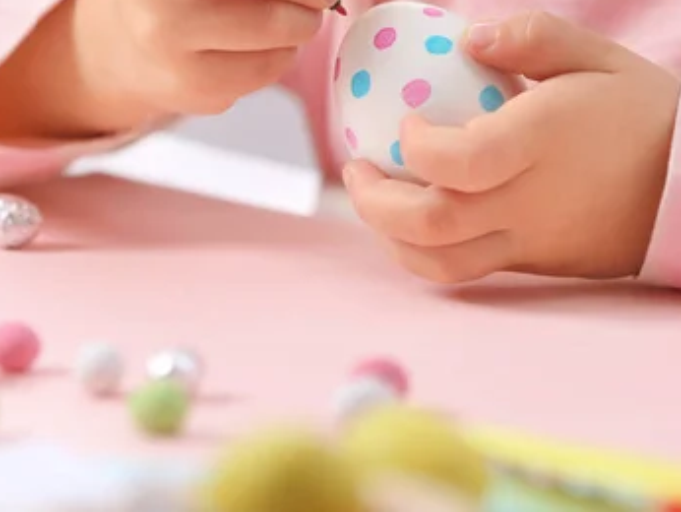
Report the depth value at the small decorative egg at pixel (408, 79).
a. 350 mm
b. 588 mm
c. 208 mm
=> b
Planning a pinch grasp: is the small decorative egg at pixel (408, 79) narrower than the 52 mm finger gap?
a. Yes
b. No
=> a
